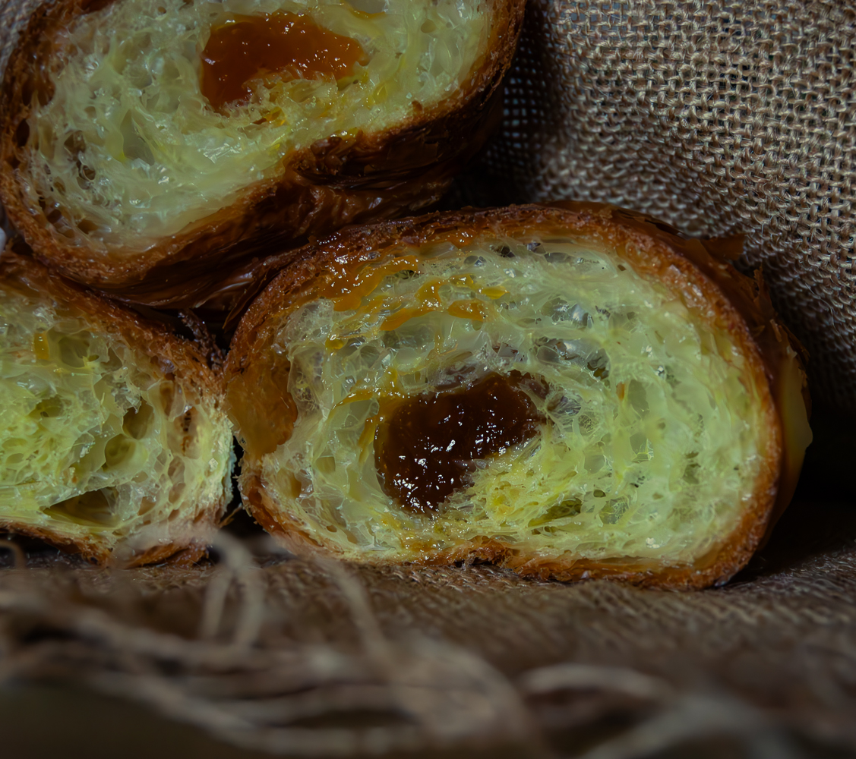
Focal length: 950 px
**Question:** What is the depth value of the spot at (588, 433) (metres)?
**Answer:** 0.121 metres

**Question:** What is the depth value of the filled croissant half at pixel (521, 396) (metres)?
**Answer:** 0.125 metres

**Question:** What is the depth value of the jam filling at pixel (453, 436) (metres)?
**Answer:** 0.126 metres

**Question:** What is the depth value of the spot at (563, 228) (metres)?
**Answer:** 0.115 metres

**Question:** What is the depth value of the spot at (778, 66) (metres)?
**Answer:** 0.118 metres

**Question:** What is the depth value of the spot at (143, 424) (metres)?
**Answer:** 0.135 metres

